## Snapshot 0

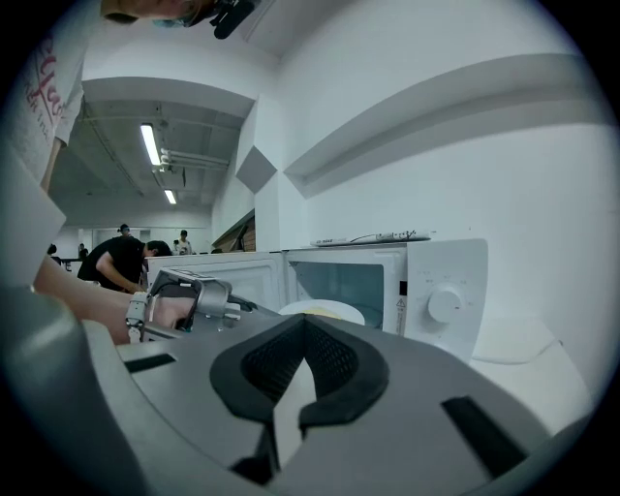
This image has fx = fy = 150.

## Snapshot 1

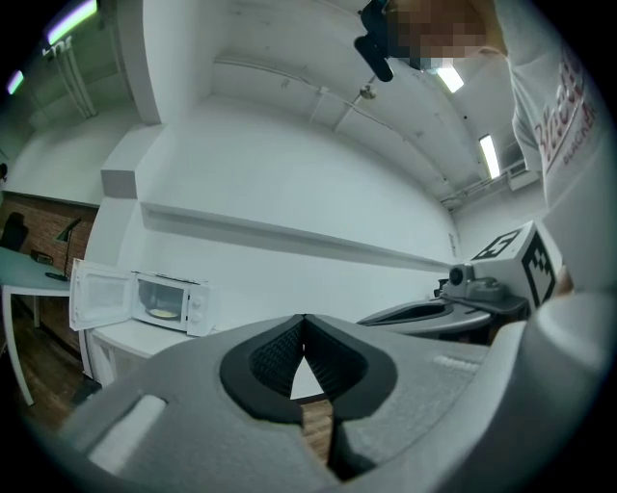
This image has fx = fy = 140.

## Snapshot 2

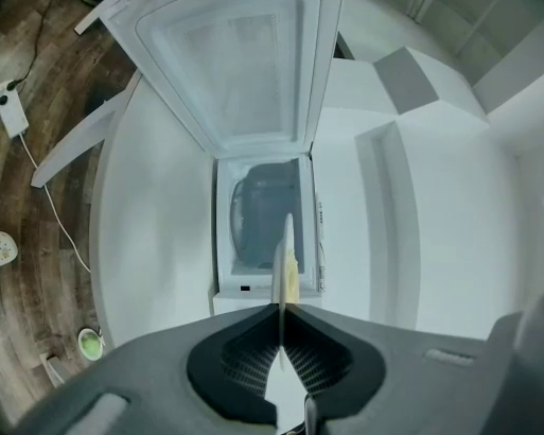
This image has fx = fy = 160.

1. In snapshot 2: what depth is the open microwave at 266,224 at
633 mm
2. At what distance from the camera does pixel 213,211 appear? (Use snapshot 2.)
402 mm
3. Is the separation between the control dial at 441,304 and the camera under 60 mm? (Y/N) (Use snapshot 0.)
N
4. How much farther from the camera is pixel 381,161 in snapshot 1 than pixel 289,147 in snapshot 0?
1237 mm
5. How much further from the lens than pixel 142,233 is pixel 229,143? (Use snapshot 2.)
163 mm
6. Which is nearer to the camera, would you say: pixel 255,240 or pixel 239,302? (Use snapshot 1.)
pixel 239,302
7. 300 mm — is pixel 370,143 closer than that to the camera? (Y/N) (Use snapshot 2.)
N
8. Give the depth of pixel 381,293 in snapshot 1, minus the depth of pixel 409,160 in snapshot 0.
1032 mm
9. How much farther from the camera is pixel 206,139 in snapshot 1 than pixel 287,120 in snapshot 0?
195 mm
